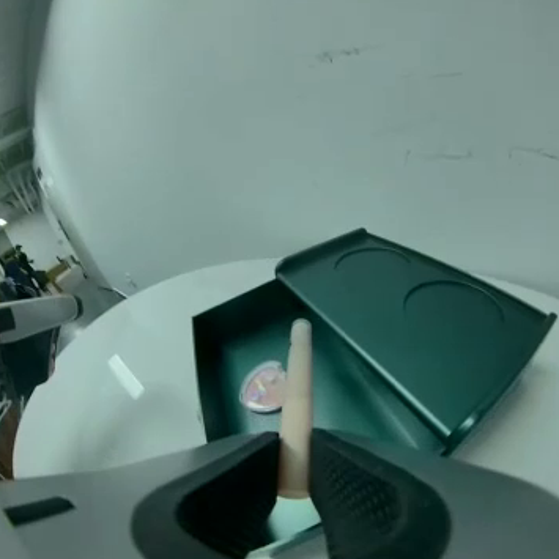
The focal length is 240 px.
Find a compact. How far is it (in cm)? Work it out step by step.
Location: (262, 386)
Edges: (262, 362), (262, 413)
Size in pixels = 413 - 362 = 51 px
Physical size ≈ 5.2 cm
Depth = focal length · physical size / size in pixels = 240 · 5.2 / 51 = 24.5 cm
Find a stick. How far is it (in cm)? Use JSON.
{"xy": [296, 386], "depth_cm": 13.0}
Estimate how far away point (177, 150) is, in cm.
49.2
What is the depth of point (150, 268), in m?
1.144
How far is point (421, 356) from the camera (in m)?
0.147
